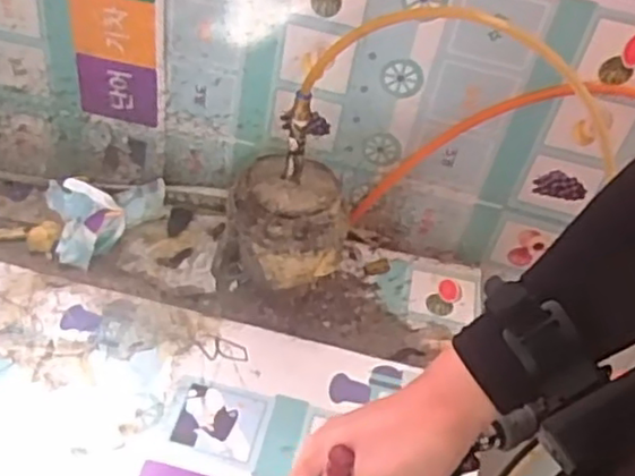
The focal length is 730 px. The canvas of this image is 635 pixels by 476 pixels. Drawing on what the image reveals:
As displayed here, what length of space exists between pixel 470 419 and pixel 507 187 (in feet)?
1.260

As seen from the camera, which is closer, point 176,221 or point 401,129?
point 401,129

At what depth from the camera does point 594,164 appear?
2.322 feet

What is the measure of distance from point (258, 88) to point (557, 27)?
0.284 metres

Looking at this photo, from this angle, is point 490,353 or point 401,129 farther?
point 401,129

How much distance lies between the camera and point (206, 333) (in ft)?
2.272

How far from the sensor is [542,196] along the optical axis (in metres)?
0.743

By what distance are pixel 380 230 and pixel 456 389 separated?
16.02 inches

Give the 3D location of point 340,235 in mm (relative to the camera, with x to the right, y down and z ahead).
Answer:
(21, -3, 683)

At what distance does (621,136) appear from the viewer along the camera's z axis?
68.3 cm

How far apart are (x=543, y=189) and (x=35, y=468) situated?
531 millimetres

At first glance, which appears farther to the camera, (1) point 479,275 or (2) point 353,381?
(1) point 479,275

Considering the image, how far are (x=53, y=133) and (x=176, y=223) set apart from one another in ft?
0.582

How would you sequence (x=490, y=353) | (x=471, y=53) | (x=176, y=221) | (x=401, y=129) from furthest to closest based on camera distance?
(x=176, y=221) > (x=401, y=129) > (x=471, y=53) > (x=490, y=353)

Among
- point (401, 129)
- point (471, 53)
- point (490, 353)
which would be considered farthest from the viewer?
point (401, 129)

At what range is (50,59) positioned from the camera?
2.483ft

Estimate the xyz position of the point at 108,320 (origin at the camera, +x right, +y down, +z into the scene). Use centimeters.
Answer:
(-20.0, 7.8, 68.9)

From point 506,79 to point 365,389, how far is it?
309 millimetres

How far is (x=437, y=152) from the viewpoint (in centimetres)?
72.9

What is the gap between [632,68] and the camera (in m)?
0.641

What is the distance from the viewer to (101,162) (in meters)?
0.820

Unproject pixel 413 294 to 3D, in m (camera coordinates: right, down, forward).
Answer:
(0.099, 0.058, 0.761)

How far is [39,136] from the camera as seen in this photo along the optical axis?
81.9 cm
